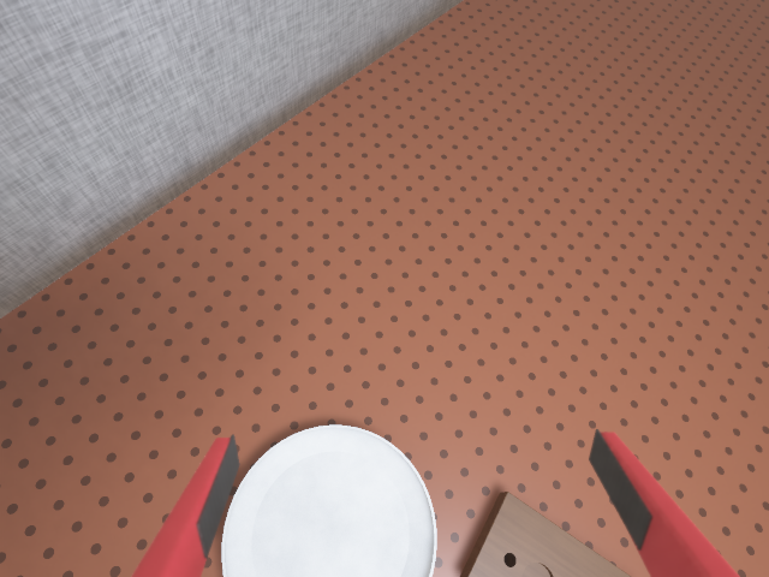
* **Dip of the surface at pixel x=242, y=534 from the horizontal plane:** 22°
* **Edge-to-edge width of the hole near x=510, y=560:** 11 millimeters
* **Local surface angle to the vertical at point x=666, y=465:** 90°
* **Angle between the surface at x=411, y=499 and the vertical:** 69°
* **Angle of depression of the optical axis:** 63°
